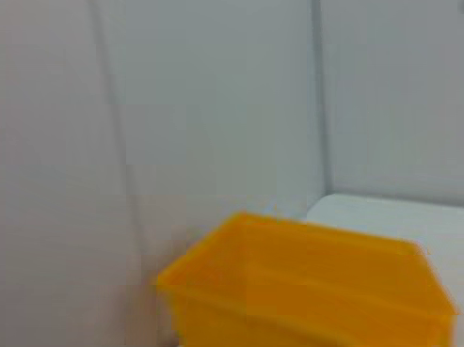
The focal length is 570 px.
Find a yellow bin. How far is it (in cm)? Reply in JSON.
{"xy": [273, 297], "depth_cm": 60.2}
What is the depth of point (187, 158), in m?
0.609
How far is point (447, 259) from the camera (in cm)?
67.0
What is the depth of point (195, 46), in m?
0.603
